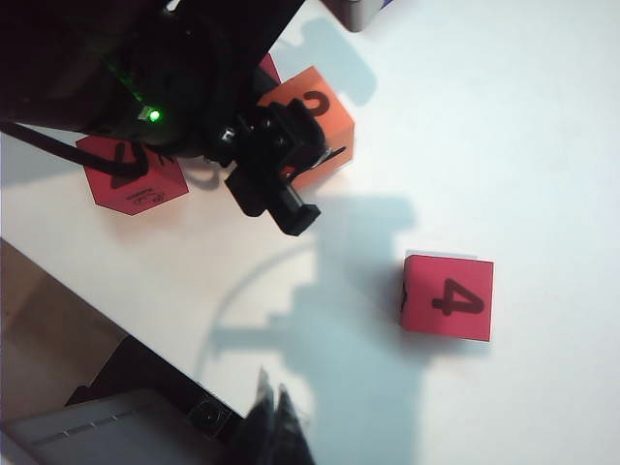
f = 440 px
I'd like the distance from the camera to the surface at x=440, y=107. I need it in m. I'd estimate 0.346 m.
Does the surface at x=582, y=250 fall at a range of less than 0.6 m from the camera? Yep.
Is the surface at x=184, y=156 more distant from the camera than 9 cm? Yep.
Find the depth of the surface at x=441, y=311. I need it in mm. Around 277 mm.
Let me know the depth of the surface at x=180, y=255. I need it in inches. Approximately 13.8 in.
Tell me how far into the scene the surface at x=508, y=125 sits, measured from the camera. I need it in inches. About 13.4 in.
